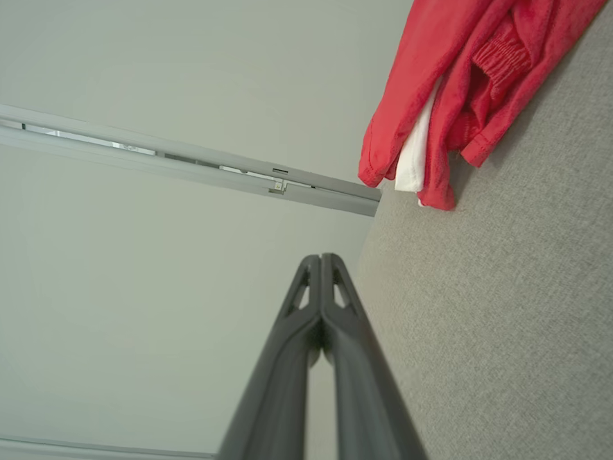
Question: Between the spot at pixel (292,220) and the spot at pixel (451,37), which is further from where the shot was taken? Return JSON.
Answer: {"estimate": "spot at pixel (292,220)"}

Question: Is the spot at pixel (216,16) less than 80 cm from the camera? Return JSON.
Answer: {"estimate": true}

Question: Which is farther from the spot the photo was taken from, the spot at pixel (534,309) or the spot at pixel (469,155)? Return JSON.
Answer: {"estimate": "spot at pixel (469,155)"}

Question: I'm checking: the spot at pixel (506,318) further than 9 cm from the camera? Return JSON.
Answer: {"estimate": true}

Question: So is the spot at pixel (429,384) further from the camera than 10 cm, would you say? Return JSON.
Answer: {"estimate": true}

